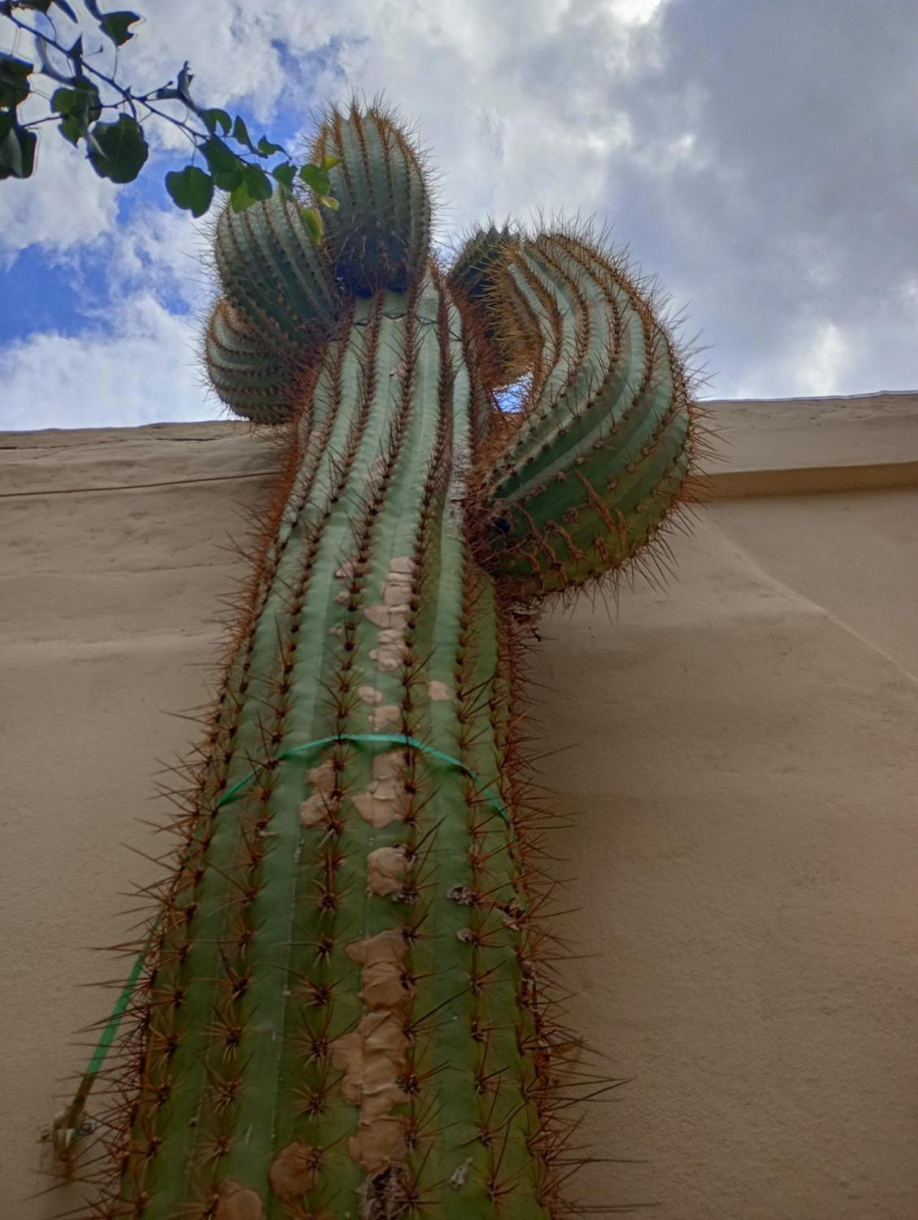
Set the gripper width for the cactus arm at <585, 424>: how wide is it (centimetres)?
=> 24
distance camera the cactus arm at <585, 424>
Measure in centimetres.
=> 190
